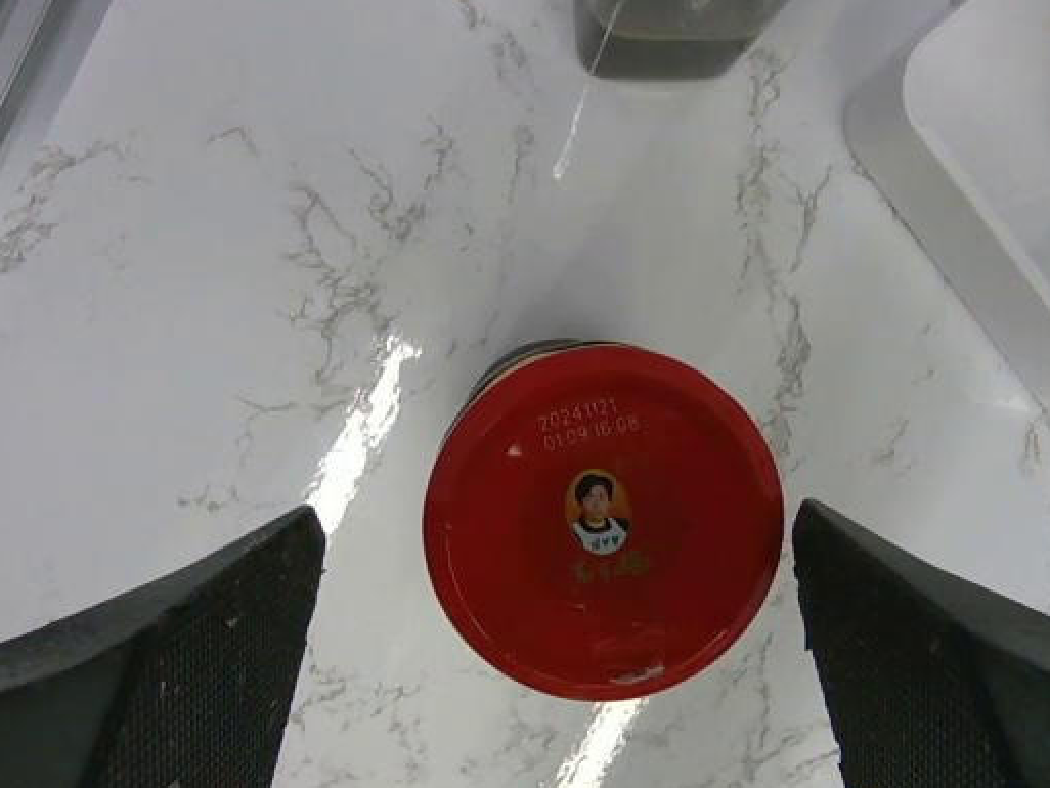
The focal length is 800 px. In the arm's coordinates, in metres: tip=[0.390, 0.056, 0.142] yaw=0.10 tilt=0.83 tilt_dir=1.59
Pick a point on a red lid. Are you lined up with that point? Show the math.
Red lid: at (602, 510)
Going straight down, the gripper lands at: (552, 522)
Error right in the image ≈ 0.008 m
Error up in the image ≈ 0.003 m
Image right, in the arm's axes = (cos(yaw), sin(yaw)) = (cos(0.10), sin(0.10)) = (0.995, 0.100)
Image up, in the arm's axes = (-sin(yaw), cos(yaw)) = (-0.100, 0.995)
Move = error right × image right + error up × image up = 0.008 × (0.995, 0.100) + 0.003 × (-0.100, 0.995) = (0.008, 0.004) m
Goal = tip + move = (0.390, 0.056) + (0.008, 0.004) = (0.398, 0.060) m
Distance to move = √(0.008² + 0.004²) = 0.009 m
Lined up (within 0.02 m)? 0.009 < 0.02, so yes
